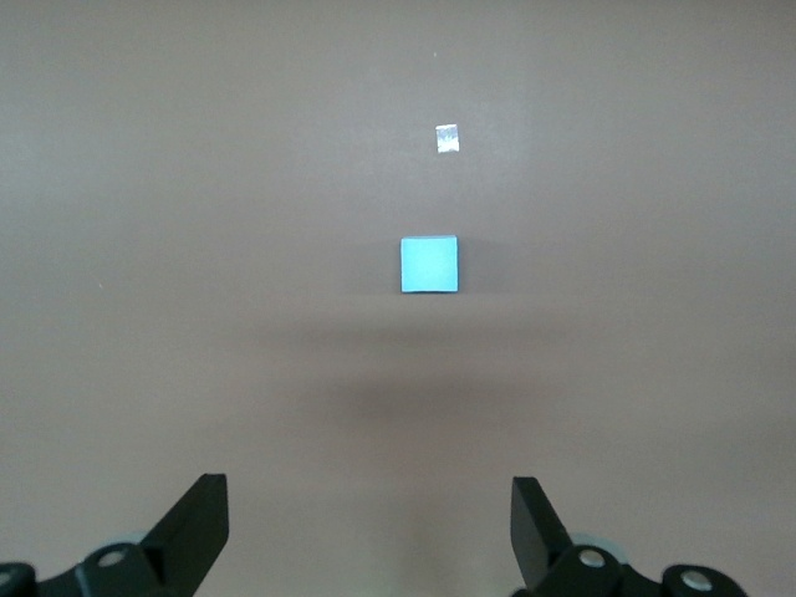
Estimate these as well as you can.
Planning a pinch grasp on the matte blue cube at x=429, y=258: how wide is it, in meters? Around 0.061 meters across.
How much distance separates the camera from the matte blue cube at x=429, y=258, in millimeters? I'd estimate 537 millimeters.
